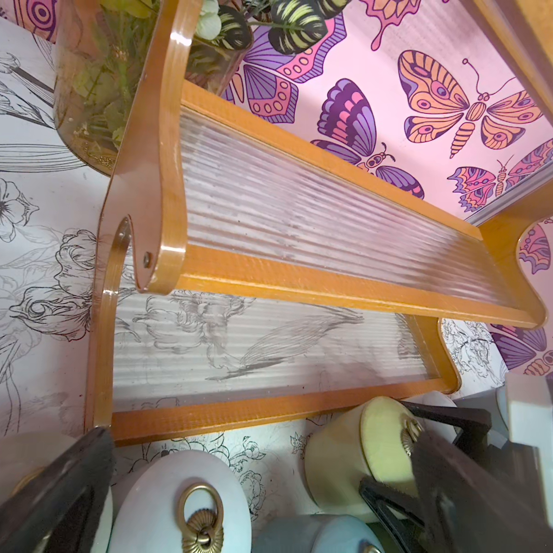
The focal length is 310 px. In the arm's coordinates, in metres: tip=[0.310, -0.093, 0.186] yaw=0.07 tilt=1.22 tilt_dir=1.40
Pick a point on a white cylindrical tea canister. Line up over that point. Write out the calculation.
White cylindrical tea canister: at (182, 497)
Where the gripper would land: (165, 483)
Offset right in the picture: about 0.008 m
Offset up in the picture: about -0.007 m
Picture right, in the arm's axes = (cos(yaw), sin(yaw)) = (cos(0.07), sin(0.07)) = (0.998, 0.070)
Picture up, in the arm's axes = (-sin(yaw), cos(yaw)) = (-0.070, 0.998)
Move = offset right * picture right + offset up * picture up = 0.008 * (0.998, 0.070) + (-0.007) * (-0.070, 0.998) = (0.008, -0.006) m
Target = tip + move = (0.310, -0.093) + (0.008, -0.006) = (0.318, -0.099) m
Distance to move = sqrt(0.008^2 + (-0.006)^2) = 0.010 m
Lined up already (within 0.02 m)? 0.010 < 0.02, so yes
